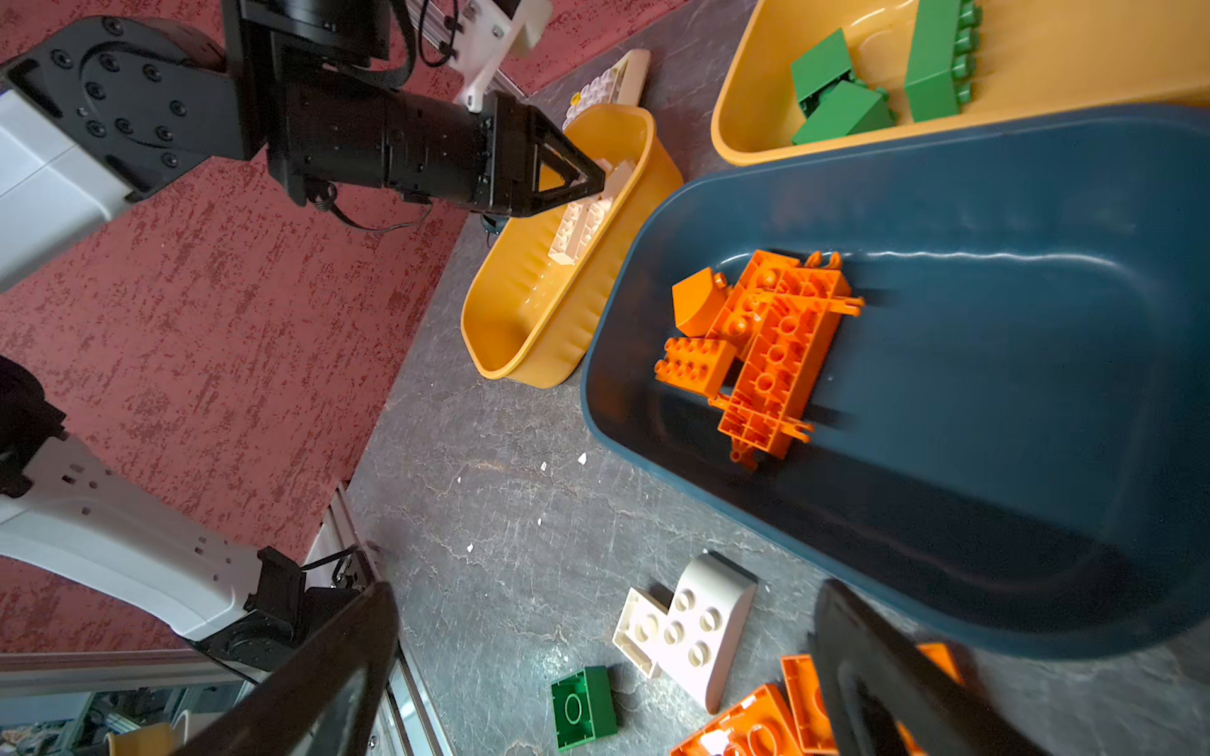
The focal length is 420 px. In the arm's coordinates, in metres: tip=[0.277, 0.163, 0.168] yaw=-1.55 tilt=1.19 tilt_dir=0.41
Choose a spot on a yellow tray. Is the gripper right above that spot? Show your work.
Yellow tray: pixel (1065, 53)
Going straight down, the gripper lands at: (832, 638)
Offset right in the image ≈ 0.172 m
Offset up in the image ≈ 0.220 m
Image right, in the arm's axes = (cos(yaw), sin(yaw)) = (cos(-1.55), sin(-1.55)) = (0.021, -1.000)
Image up, in the arm's axes = (-sin(yaw), cos(yaw)) = (1.000, 0.021)
Move = offset right × image right + offset up × image up = 0.172 × (0.021, -1.000) + 0.220 × (1.000, 0.021) = (0.224, -0.167) m
New position = tip + move = (0.277, 0.163) + (0.224, -0.167) = (0.501, -0.004) m
Distance to move = √(0.224² + (-0.167)²) = 0.279 m
Lined up (within 0.02 m)? 0.279 ≥ 0.02, so no
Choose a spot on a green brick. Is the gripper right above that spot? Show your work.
Green brick: pixel (586, 720)
Going straight down, the gripper lands at: (832, 638)
Offset right in the image ≈ -0.145 m
Offset up in the image ≈ -0.036 m
Image right, in the arm's axes = (cos(yaw), sin(yaw)) = (cos(-1.55), sin(-1.55)) = (0.021, -1.000)
Image up, in the arm's axes = (-sin(yaw), cos(yaw)) = (1.000, 0.021)
Move = offset right × image right + offset up × image up = -0.145 × (0.021, -1.000) + (-0.036) × (1.000, 0.021) = (-0.039, 0.144) m
New position = tip + move = (0.277, 0.163) + (-0.039, 0.144) = (0.238, 0.307) m
Distance to move = √((-0.039)² + 0.144²) = 0.149 m
Lined up (within 0.02 m)? 0.149 ≥ 0.02, so no
